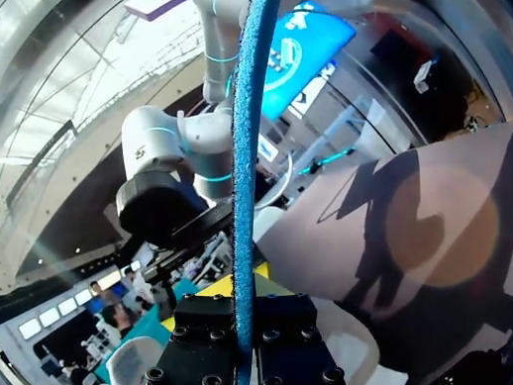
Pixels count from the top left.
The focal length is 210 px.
point (93, 228) camera depth:
5.5 m
point (83, 87) depth estimate:
3.6 m
point (81, 119) camera range:
4.0 m
